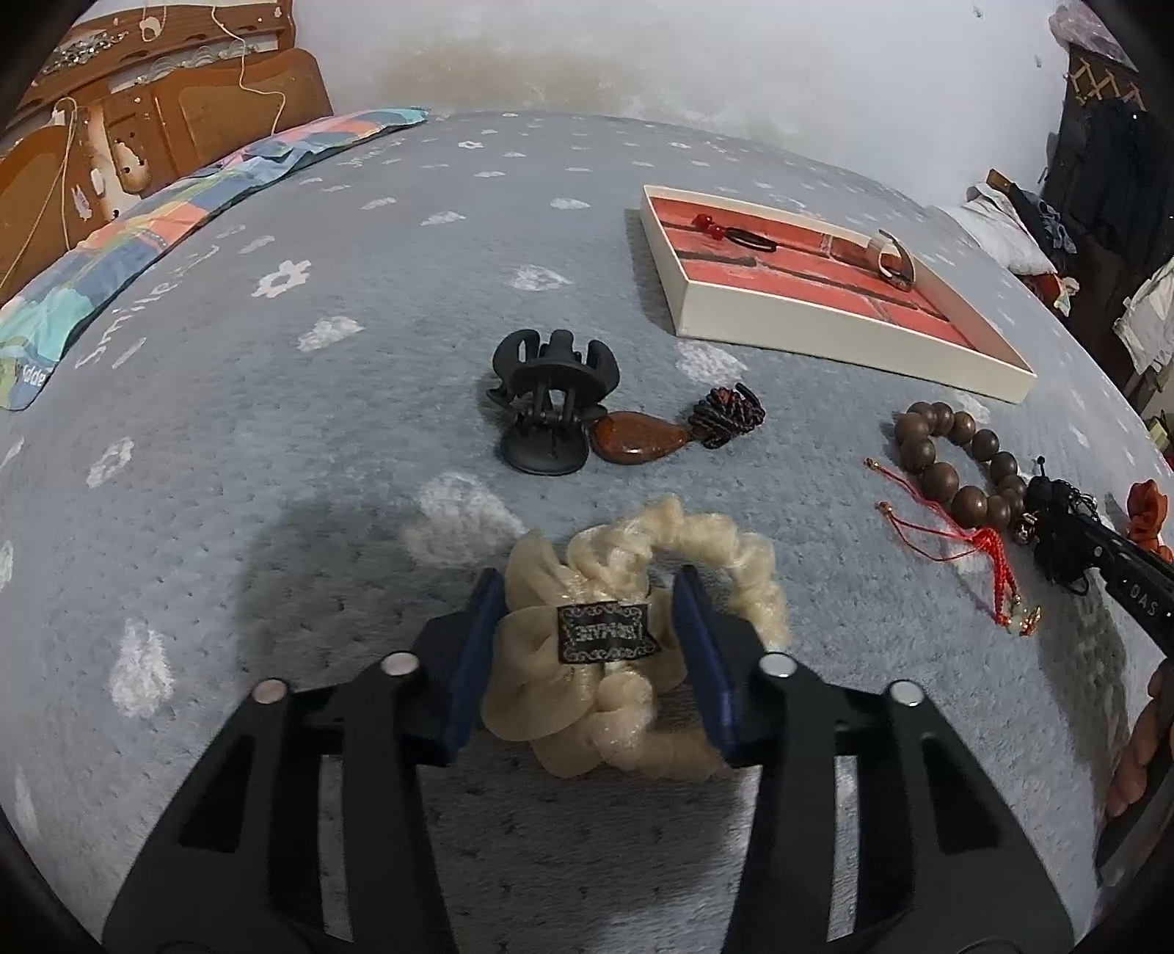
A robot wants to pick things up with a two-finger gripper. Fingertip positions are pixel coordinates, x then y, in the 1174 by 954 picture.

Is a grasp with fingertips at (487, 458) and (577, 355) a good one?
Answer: Yes

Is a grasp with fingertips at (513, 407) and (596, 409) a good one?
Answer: No

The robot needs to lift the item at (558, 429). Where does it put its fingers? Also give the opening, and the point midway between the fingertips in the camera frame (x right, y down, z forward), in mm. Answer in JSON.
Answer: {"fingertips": [[464, 405], [644, 412]], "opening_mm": 68, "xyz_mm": [-12, -23, 170]}

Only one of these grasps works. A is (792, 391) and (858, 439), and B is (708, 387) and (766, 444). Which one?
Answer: B

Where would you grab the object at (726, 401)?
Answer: [[696, 393], [756, 448]]

